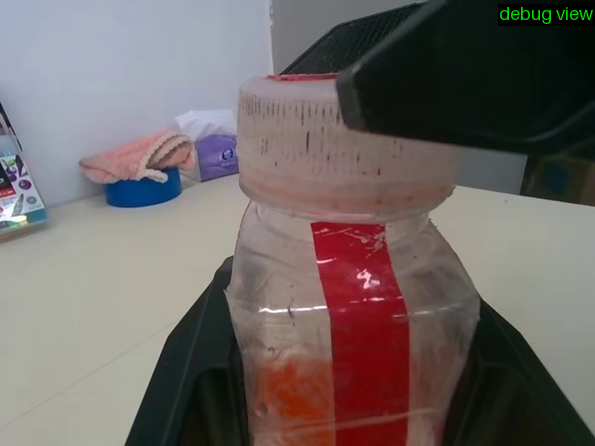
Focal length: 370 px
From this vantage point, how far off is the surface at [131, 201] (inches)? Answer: 21.7 in
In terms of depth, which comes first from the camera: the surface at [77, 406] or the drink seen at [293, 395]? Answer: The drink seen at [293, 395]
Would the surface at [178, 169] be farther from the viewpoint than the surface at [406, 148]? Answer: Yes
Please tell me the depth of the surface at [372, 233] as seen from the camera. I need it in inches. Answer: 2.4 in
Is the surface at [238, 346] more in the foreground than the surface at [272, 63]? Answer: Yes
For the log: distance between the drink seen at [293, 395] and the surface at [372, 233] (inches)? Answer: 1.2 in
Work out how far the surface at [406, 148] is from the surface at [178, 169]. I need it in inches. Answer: 23.1 in
